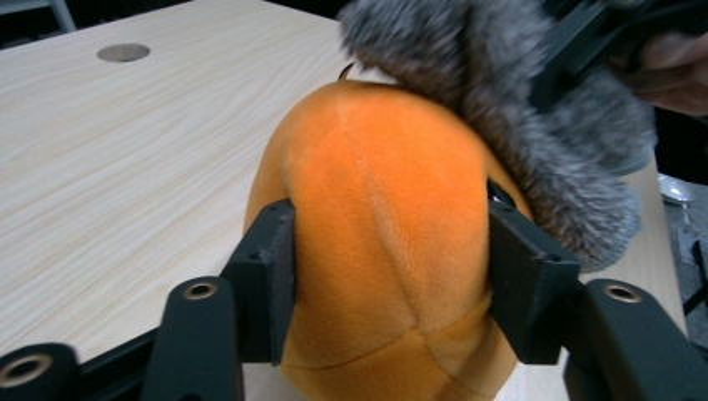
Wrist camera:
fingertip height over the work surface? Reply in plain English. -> The tips are 9.2 cm up.
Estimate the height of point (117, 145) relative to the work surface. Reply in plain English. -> It's 0.0 cm up.
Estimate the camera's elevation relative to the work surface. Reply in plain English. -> The camera is at 17.5 cm.
